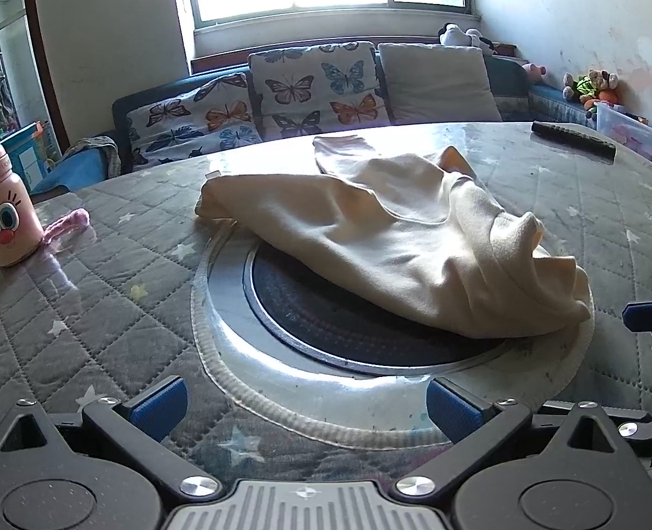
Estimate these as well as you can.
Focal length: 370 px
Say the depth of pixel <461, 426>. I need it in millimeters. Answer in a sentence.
Pixel <461, 426> has a depth from the camera of 103 millimeters.
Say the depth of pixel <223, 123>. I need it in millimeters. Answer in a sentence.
Pixel <223, 123> has a depth from the camera of 1570 millimeters.
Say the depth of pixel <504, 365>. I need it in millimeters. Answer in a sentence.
Pixel <504, 365> has a depth from the camera of 190 millimeters.
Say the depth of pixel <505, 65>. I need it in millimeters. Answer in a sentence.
Pixel <505, 65> has a depth from the camera of 1745 millimeters.
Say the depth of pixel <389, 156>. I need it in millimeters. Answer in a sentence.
Pixel <389, 156> has a depth from the camera of 377 millimeters.
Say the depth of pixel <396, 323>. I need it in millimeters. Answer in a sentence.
Pixel <396, 323> has a depth from the camera of 227 millimeters.
